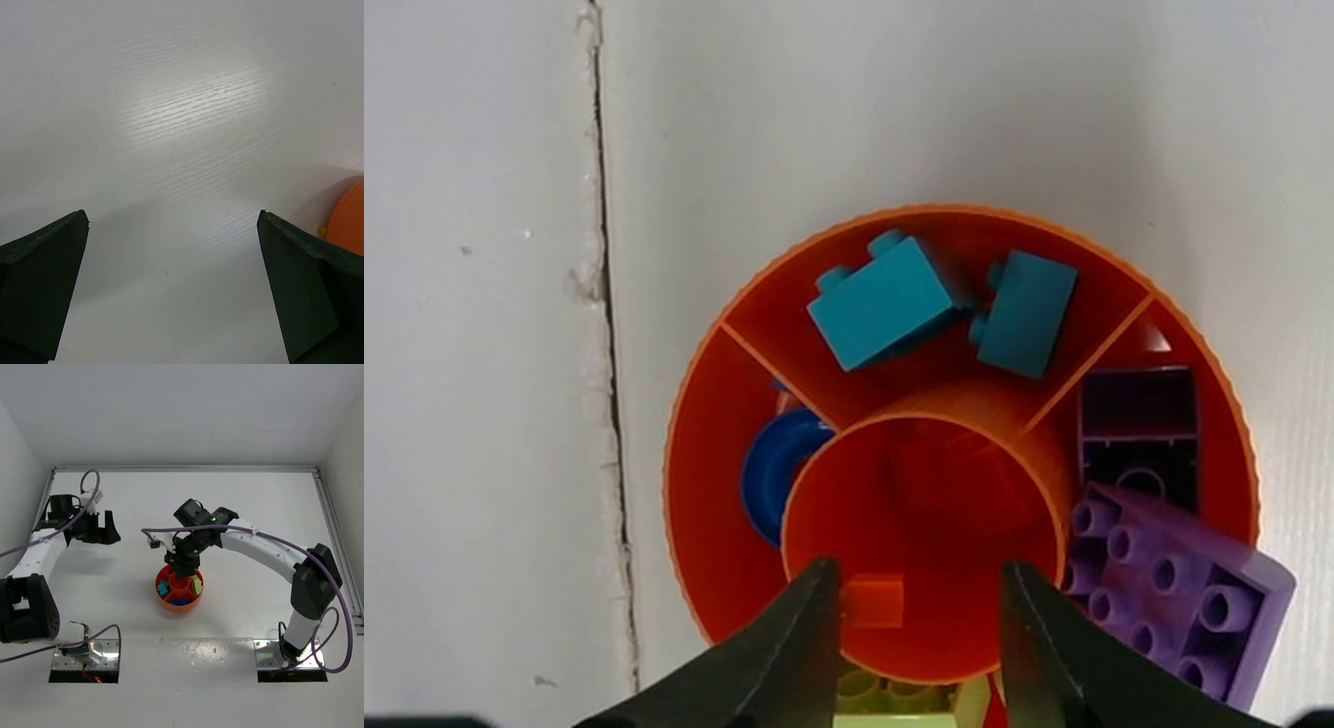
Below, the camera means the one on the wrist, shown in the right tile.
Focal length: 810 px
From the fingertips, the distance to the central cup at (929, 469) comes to 105 mm.
